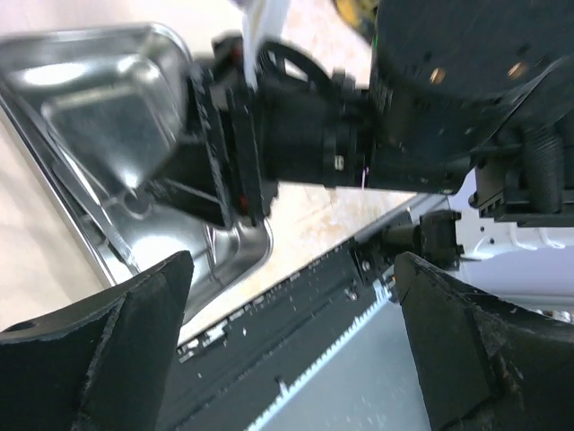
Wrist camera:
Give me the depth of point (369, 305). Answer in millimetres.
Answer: It's about 547 millimetres away.
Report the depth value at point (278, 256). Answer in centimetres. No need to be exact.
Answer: Roughly 43 centimetres from the viewpoint.
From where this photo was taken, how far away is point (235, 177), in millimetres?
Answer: Somewhere near 196 millimetres.
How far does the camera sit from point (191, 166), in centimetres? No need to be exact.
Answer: The camera is 21 centimetres from point (191, 166).
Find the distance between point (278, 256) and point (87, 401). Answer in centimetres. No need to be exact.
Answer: Estimated: 36 centimetres.
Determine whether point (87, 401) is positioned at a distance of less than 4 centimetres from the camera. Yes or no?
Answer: no
